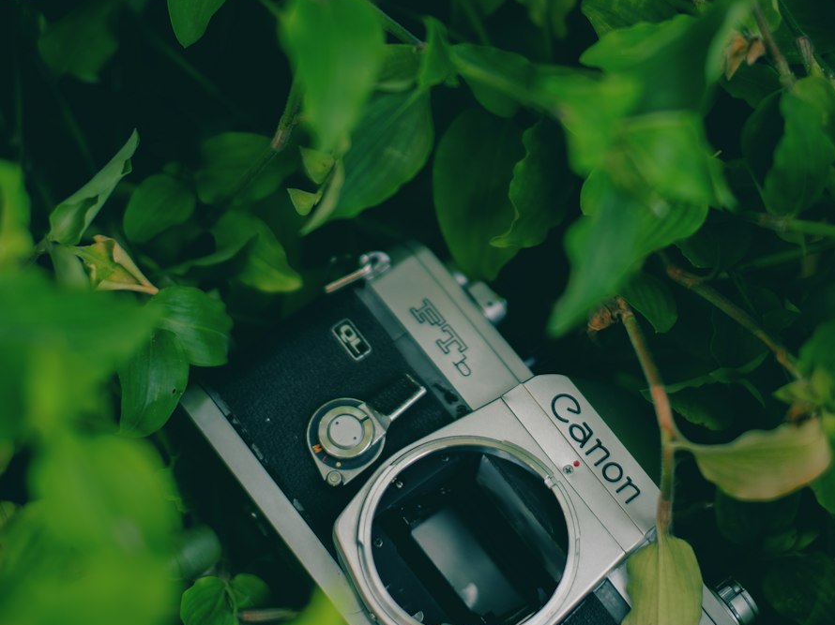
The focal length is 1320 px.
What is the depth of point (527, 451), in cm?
35.3
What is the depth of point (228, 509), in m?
0.412
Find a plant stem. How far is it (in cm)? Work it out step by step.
Location: (660, 410)
Opposite edges: (624, 298), (669, 528)
Size in pixels = sqrt((669 - 624)^2 + (528 - 298)^2) = 234 px
Physical size ≈ 5.9 cm
Distance from the camera = focal length * physical size / size in pixels = 1320 * 5.9 / 234 = 33.3 cm
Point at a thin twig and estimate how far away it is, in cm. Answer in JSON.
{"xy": [756, 6], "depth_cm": 28.9}
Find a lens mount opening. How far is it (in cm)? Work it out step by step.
Location: (468, 543)
Opposite edges: (361, 517), (575, 568)
Size in pixels = sqrt((575 - 361)^2 + (568 - 517)^2) = 220 px
Physical size ≈ 6.0 cm
Distance from the camera = focal length * physical size / size in pixels = 1320 * 6.0 / 220 = 36.0 cm
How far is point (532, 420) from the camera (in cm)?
35.6
